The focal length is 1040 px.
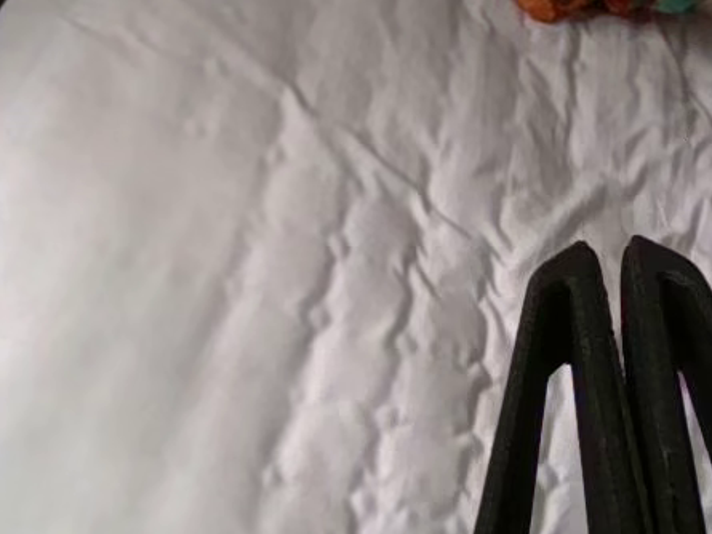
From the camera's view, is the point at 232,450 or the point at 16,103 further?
the point at 16,103

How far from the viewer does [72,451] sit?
0.637 m

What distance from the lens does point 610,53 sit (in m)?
1.038

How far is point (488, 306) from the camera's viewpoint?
806mm

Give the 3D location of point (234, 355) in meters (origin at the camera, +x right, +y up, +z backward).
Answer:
(-0.078, -0.060, -0.709)

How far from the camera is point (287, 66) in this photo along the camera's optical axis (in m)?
0.889

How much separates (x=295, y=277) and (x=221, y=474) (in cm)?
16.8

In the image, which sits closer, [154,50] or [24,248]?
[24,248]

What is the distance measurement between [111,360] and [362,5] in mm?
440

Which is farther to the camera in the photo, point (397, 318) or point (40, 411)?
point (397, 318)

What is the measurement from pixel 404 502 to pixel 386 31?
0.460 metres

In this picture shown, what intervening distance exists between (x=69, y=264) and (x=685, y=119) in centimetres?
60.9

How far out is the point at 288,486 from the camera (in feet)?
2.175

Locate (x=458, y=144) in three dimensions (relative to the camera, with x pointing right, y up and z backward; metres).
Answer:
(0.090, 0.105, -0.897)

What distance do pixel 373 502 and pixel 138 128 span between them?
0.328 metres

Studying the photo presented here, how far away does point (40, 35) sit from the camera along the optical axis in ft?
2.711

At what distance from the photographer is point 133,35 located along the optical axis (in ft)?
2.797

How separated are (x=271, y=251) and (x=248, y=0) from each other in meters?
0.264

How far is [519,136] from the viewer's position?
926 mm

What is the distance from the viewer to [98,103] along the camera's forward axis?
79.9cm

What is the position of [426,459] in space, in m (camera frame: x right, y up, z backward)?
(0.049, -0.133, -0.706)
